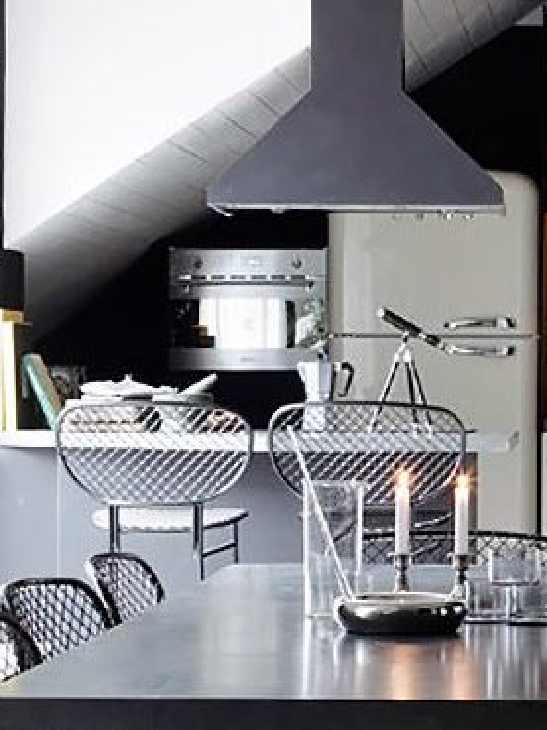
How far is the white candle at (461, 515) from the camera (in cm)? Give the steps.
Opposite edges: (462, 472), (460, 558)
Actual span ~ 16.0 cm
Span in the image = sqrt((462 - 460)**2 + (558 - 472)**2) = 86 px
Focal length ~ 2360 px
Depth = focal length * actual span / span in the image = 2360 * 16.0 / 86 = 439.1 cm
